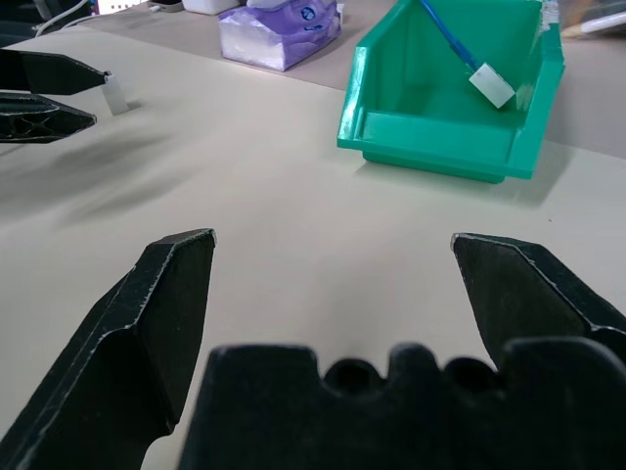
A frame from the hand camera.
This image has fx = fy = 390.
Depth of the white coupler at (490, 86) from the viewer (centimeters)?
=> about 29.1 centimeters
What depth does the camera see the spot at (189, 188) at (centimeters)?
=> about 27.4 centimeters
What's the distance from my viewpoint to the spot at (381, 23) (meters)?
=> about 0.286 meters
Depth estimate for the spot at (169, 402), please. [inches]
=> about 2.6 inches
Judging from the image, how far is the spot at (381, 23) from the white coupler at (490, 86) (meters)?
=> about 0.095 meters
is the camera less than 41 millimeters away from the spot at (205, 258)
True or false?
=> false
